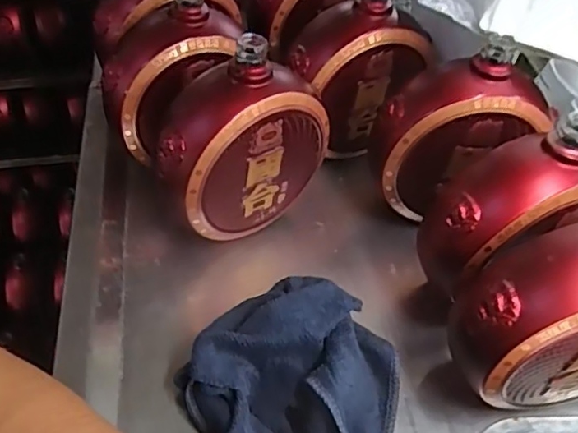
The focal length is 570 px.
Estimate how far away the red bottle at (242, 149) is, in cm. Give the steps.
Edge pixels: (178, 208), (309, 85)
Actual size ≈ 13.6 cm
Apparent size = √((309 - 178)² + (208 - 85)²) = 180 px
Depth = focal length × actual size / apparent size = 570 × 13.6 / 180 = 43.1 cm
